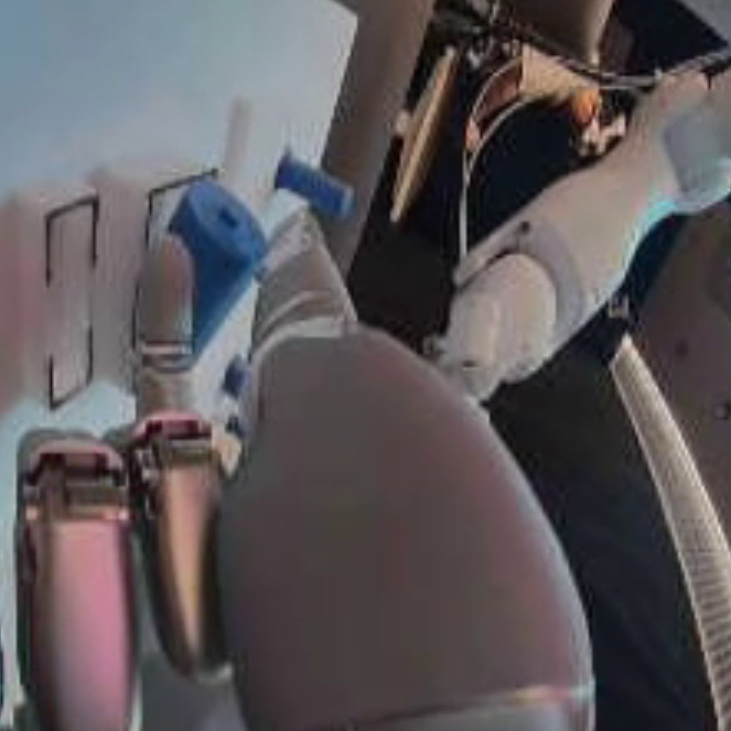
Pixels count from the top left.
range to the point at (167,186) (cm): 12
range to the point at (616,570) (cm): 154
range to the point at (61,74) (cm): 9
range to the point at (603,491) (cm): 186
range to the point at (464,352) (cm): 39
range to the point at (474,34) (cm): 71
